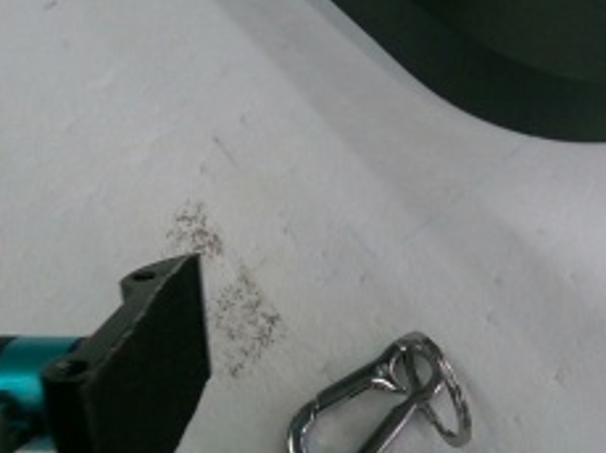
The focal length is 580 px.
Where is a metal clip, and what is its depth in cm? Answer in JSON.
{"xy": [385, 377], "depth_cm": 15.4}
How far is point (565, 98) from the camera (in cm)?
16.5
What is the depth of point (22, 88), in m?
0.19
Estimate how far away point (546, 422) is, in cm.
15.3
